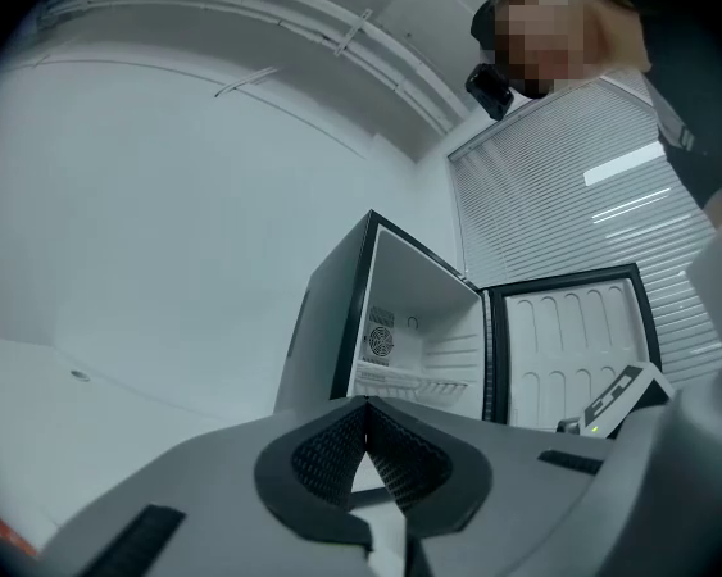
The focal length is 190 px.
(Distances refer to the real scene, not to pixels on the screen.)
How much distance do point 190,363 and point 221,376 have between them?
3.60 inches

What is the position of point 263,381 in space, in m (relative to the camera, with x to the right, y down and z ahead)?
(-0.279, 0.262, 0.482)

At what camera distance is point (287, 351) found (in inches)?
20.58

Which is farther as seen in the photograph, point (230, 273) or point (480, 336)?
point (230, 273)

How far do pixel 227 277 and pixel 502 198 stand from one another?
1102 mm

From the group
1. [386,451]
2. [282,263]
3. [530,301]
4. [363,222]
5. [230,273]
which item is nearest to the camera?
[386,451]

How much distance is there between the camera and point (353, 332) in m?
0.252

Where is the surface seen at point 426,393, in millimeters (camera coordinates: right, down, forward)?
(194, 308, 508)

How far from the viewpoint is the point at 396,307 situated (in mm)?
578

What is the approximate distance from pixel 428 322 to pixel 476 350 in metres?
0.183

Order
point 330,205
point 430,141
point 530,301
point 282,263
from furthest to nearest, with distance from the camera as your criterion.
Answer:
point 430,141 → point 330,205 → point 282,263 → point 530,301

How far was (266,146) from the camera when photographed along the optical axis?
72.6cm

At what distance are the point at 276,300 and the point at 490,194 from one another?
3.329 feet

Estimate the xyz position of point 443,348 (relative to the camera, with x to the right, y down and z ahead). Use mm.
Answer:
(244, 176, 532)

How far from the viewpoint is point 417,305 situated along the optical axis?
0.564 m

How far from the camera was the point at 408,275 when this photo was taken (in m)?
0.445

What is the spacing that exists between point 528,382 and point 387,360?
0.357m

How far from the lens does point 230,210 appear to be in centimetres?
57.4

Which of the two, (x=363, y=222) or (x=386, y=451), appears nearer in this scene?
(x=386, y=451)

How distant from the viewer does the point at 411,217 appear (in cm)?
110.5

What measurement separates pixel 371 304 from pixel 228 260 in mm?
456

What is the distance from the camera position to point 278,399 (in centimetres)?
43.5
